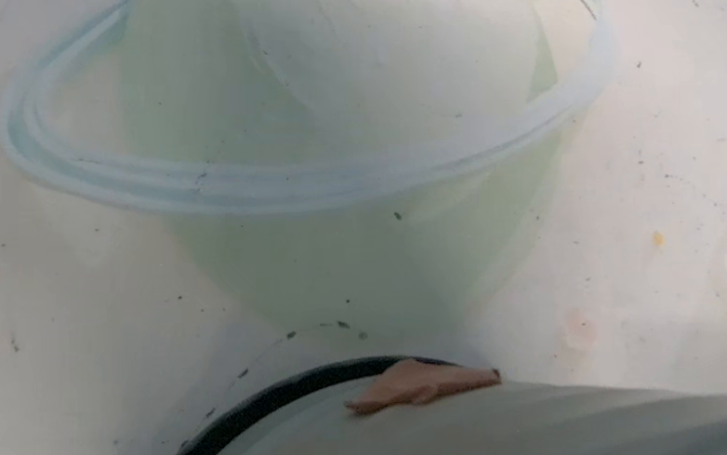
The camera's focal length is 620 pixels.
[request] Which is the more faraway one, the spot at pixel (361,21) or the spot at pixel (195,255)?
[a] the spot at pixel (195,255) [b] the spot at pixel (361,21)
[reply] [b] the spot at pixel (361,21)
[request] Find the depth of the spot at pixel (189,12).
[a] 20.6 inches [b] 4.4 inches [c] 2.0 inches [d] 9.5 inches
[reply] [d] 9.5 inches
[request] Which sits further from the lens, the spot at pixel (313,59) or the spot at pixel (715,200)?
[a] the spot at pixel (313,59) [b] the spot at pixel (715,200)
[reply] [b] the spot at pixel (715,200)
[request] How far does the camera sit from the spot at pixel (521,360)?
[a] 10.8 inches [b] 7.0 inches
[reply] [a] 10.8 inches
